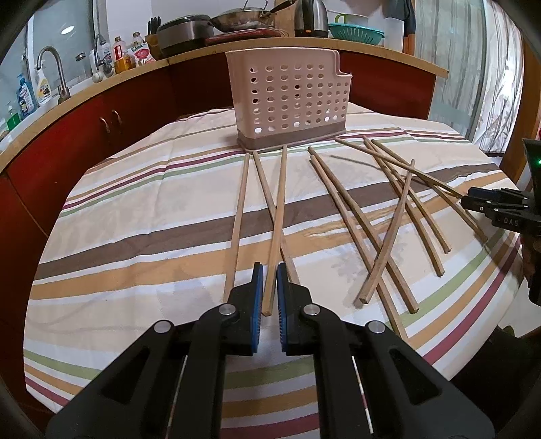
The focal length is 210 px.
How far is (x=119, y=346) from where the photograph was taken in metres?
0.110

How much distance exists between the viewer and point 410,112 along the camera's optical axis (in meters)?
0.590

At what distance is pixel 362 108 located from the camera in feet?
1.613

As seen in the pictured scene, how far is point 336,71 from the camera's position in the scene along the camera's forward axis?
23.4cm

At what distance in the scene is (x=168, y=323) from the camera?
6.6cm

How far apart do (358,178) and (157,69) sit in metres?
0.896

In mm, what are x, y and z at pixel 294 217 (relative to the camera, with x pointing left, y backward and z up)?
(-23, -199, 1)

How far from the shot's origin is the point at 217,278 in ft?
0.517

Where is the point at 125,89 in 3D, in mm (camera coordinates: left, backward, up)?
(523, -504, 462)

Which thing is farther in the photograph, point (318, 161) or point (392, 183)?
point (318, 161)

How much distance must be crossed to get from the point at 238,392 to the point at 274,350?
0.129 feet

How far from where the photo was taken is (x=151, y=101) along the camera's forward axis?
0.651 m

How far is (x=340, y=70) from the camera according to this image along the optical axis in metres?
0.562

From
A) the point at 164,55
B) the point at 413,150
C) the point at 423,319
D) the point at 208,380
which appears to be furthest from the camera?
the point at 164,55

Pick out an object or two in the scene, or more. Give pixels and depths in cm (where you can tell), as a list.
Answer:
- faucet (60, 72)
- pan (243, 18)
- kettle (311, 17)
- crossed sticks (399, 209): 19.3 cm
- striped tablecloth (135, 209): 21.9 cm
- pink perforated utensil holder (287, 98): 24.2 cm

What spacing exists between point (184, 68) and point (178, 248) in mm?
886

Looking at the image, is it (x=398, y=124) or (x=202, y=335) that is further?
(x=398, y=124)

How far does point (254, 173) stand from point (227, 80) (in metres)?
0.687
